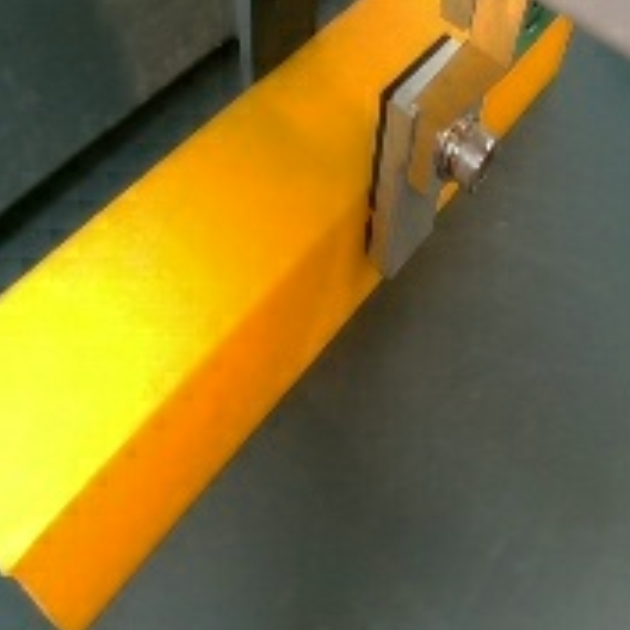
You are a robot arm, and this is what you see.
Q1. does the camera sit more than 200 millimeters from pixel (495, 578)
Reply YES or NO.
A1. NO

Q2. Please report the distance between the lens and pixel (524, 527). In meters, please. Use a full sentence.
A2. Pixel (524, 527) is at a depth of 0.128 meters.

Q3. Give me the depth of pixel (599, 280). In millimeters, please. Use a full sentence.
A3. Looking through the camera, pixel (599, 280) is about 159 millimeters away.

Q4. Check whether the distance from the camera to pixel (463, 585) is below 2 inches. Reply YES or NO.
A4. NO

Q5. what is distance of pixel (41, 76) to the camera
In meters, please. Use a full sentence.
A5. The camera is separated from pixel (41, 76) by 0.159 meters.

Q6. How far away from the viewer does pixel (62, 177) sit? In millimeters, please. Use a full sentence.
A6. The depth of pixel (62, 177) is 173 millimeters.

